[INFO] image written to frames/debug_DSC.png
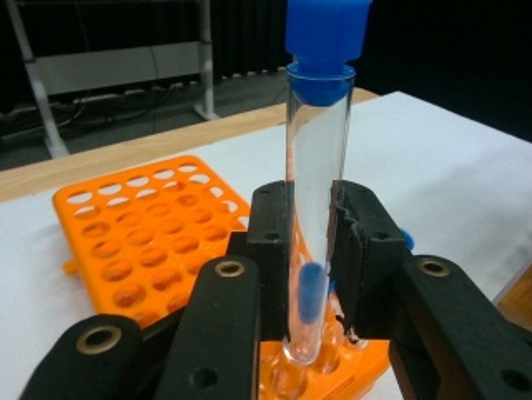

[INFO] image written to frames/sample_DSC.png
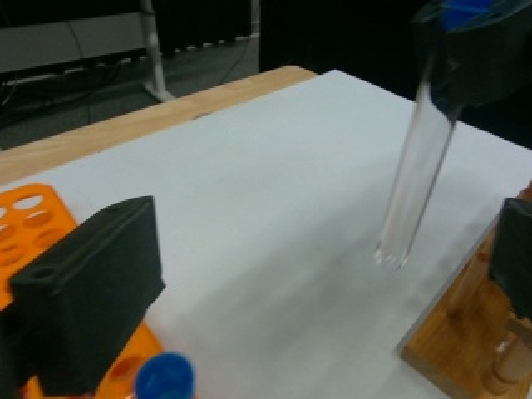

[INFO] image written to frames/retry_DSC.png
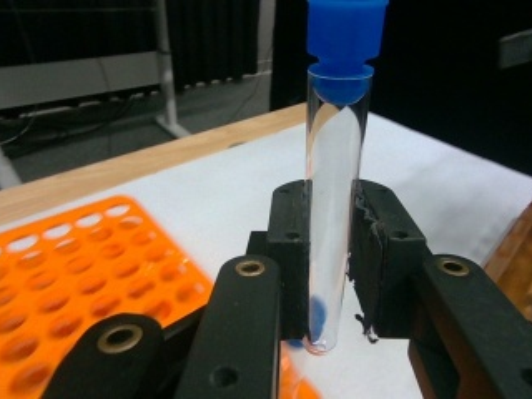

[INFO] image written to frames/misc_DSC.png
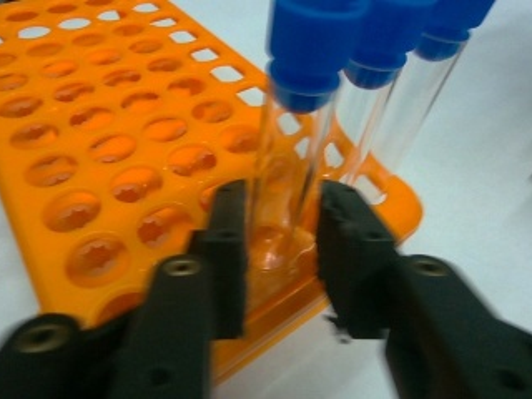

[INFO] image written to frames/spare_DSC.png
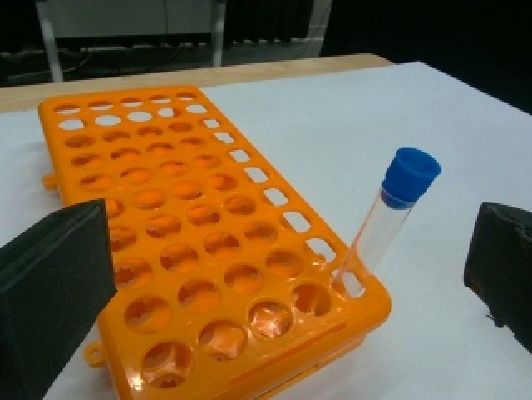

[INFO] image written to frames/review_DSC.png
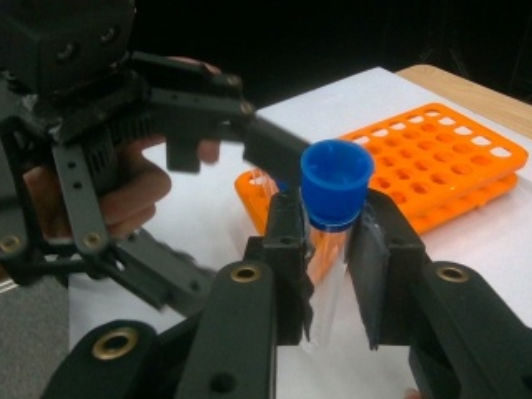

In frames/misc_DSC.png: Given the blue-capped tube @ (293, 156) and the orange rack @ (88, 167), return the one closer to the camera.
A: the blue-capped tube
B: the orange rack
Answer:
A
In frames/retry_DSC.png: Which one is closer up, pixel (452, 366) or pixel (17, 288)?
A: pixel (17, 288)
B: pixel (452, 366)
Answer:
B
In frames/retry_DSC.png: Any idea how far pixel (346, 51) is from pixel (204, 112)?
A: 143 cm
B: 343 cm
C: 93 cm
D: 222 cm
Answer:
D
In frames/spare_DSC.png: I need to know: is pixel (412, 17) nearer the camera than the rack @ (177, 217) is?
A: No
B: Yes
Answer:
A
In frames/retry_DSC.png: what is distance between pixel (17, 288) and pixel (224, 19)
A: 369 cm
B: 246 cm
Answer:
B
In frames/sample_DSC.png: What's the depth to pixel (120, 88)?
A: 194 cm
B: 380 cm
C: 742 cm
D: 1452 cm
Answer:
A
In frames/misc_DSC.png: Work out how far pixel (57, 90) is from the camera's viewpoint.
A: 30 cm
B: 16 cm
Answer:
B
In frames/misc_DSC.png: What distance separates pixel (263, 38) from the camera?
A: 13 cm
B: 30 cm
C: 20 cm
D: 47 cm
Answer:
B
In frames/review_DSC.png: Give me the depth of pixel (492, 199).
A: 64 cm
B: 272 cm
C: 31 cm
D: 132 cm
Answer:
C
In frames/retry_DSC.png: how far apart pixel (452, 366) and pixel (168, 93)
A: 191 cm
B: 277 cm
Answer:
A
